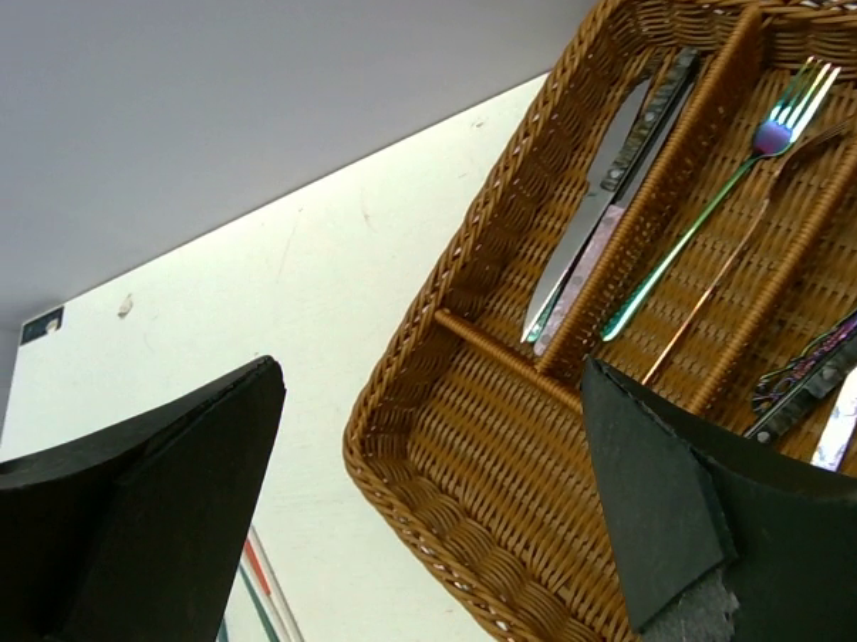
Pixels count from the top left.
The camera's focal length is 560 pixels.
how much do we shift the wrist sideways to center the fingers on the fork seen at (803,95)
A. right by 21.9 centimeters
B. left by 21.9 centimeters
A. right by 21.9 centimeters
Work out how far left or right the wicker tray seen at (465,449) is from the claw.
right by 1.3 centimeters
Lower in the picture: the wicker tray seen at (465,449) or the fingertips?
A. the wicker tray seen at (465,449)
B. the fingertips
A. the wicker tray seen at (465,449)
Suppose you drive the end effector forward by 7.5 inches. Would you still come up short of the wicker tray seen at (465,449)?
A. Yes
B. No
B. No
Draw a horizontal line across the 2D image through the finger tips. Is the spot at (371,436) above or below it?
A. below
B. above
A. below
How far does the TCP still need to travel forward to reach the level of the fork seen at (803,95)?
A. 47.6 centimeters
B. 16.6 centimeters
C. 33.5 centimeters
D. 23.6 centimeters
D. 23.6 centimeters
